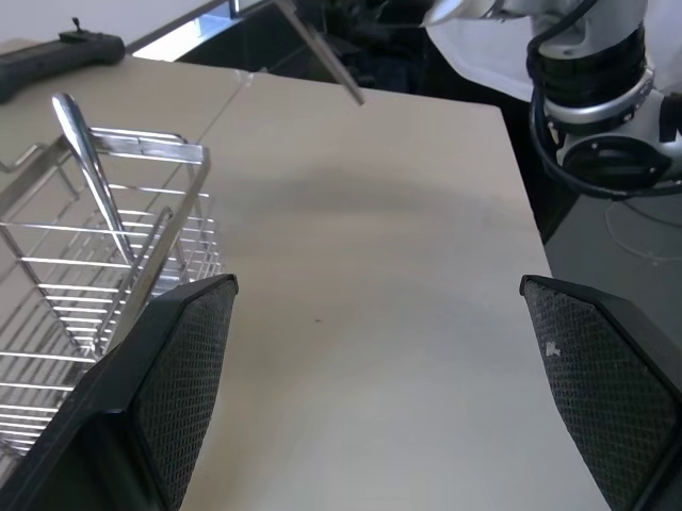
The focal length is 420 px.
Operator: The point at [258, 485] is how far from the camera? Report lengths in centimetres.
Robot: 24.1 centimetres
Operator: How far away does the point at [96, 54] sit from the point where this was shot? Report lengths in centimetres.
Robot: 61.1 centimetres
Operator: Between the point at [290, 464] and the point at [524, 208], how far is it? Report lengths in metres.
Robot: 0.364 metres
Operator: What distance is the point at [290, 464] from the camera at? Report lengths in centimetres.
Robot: 25.1 centimetres
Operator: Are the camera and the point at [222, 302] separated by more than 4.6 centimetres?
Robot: yes
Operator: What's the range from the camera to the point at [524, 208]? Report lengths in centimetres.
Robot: 46.3 centimetres
